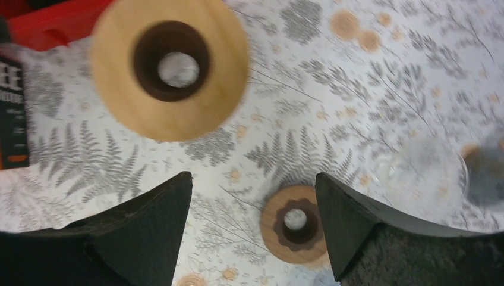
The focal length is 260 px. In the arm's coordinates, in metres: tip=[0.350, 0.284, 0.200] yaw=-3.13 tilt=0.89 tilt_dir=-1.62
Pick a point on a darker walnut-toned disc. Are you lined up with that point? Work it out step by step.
Darker walnut-toned disc: pixel (296, 245)
Where the gripper would land if lowered straight down: (244, 162)
Offset right in the picture ≈ 0.064 m
Offset up in the picture ≈ -0.104 m
Picture right, in the arm's axes = (cos(yaw), sin(yaw)) = (cos(-3.13), sin(-3.13)) = (-1.000, -0.012)
Picture up, in the arm's axes = (-sin(yaw), cos(yaw)) = (0.012, -1.000)
Move = offset right * picture right + offset up * picture up = 0.064 * (-1.000, -0.012) + (-0.104) * (0.012, -1.000) = (-0.065, 0.103) m
Target = tip + move = (0.350, 0.284) + (-0.065, 0.103) = (0.285, 0.387) m
Distance to move = sqrt((-0.065)^2 + 0.103^2) = 0.122 m
Lined up (within 0.02 m)? 0.122 >= 0.02, so no
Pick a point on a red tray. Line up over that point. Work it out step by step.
Red tray: pixel (44, 28)
Where the gripper would land if lowered straight down: (244, 162)
Offset right in the picture ≈ -0.201 m
Offset up in the picture ≈ 0.139 m
Picture right, in the arm's axes = (cos(yaw), sin(yaw)) = (cos(-3.13), sin(-3.13)) = (-1.000, -0.012)
Picture up, in the arm's axes = (-sin(yaw), cos(yaw)) = (0.012, -1.000)
Move = offset right * picture right + offset up * picture up = -0.201 * (-1.000, -0.012) + 0.139 * (0.012, -1.000) = (0.203, -0.137) m
Target = tip + move = (0.350, 0.284) + (0.203, -0.137) = (0.553, 0.147) m
Distance to move = sqrt(0.203^2 + (-0.137)^2) = 0.245 m
Lined up already (within 0.02 m)? 0.245 >= 0.02, so no
